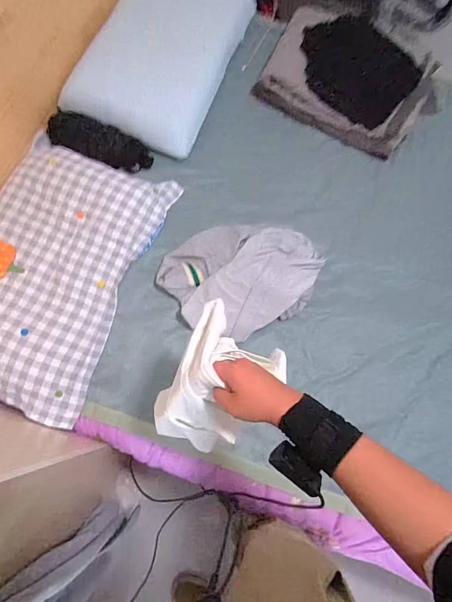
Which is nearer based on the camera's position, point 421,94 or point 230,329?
point 230,329

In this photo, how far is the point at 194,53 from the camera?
1080mm

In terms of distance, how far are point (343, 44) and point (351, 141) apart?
28.4 centimetres

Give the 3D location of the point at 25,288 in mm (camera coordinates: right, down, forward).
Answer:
(-501, -31, 893)

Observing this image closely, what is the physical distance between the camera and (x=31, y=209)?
960mm

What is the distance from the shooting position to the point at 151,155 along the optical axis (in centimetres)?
111.4

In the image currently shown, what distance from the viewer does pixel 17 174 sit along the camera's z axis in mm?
999

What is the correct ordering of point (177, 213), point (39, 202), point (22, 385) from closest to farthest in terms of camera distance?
point (22, 385)
point (39, 202)
point (177, 213)

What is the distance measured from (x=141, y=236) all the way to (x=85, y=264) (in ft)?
0.58

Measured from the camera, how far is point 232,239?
0.99 metres

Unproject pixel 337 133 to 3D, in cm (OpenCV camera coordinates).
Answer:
(38.3, -57.6, 123.1)

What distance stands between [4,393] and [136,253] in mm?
477

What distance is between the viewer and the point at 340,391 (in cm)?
97.5

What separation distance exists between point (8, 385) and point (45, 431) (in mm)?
137

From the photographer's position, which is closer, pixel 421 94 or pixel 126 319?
pixel 126 319

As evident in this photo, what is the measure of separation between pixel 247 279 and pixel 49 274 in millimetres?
508

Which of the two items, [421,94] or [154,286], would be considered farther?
[421,94]

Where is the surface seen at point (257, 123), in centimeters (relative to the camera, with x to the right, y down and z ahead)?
(11.3, -62.7, 126.1)

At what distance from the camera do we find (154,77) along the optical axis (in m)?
1.09

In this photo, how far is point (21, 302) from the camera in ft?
2.88

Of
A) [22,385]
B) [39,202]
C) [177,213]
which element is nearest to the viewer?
[22,385]

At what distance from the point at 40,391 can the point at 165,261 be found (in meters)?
0.45

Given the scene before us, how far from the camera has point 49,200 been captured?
3.178 ft
